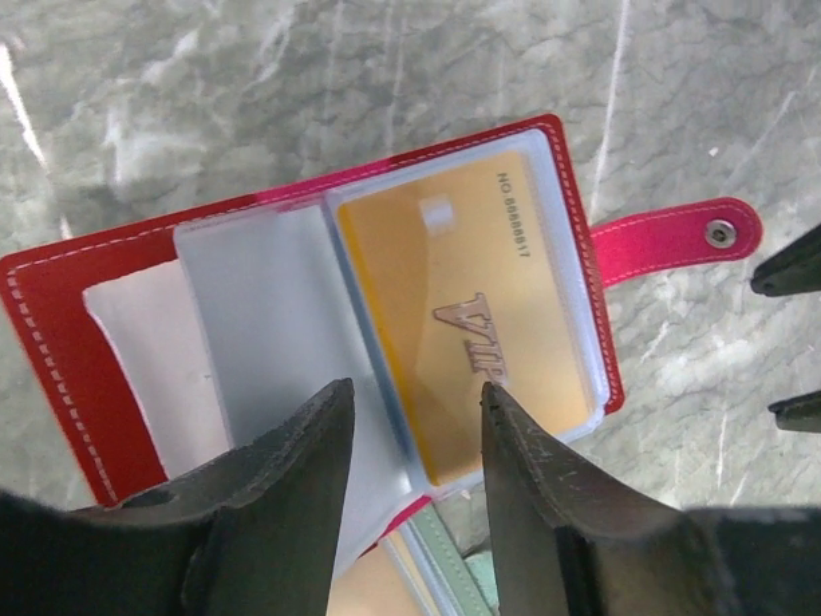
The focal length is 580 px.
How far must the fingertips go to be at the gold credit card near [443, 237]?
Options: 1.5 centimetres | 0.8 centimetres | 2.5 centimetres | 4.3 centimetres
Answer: 4.3 centimetres
